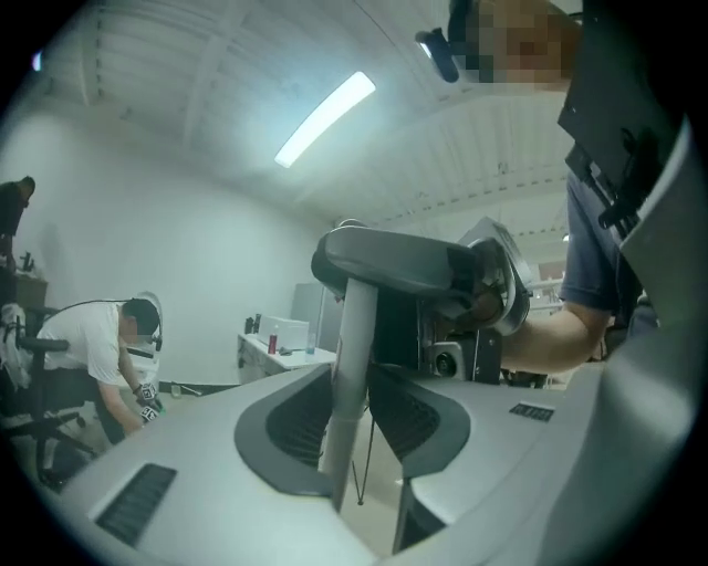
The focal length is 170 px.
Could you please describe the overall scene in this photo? The photo shows an indoor room with white walls and a bright ceiling light, seen through a wide, rounded lens with grey and black equipment in the foreground. On the left, a person in a white shirt and dark cap leans forward, with another person in dark clothing behind them. A white table with several items stands near the wall, and part of another person is visible close up on the right.
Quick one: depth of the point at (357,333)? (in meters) Approx. 0.11 m
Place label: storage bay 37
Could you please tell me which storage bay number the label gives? The label gives storage bay 37.
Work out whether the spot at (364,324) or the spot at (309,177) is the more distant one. The spot at (309,177)
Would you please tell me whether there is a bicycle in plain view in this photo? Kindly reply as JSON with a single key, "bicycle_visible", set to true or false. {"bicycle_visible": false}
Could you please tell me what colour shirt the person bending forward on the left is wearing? The person bending forward on the left is wearing a white shirt.
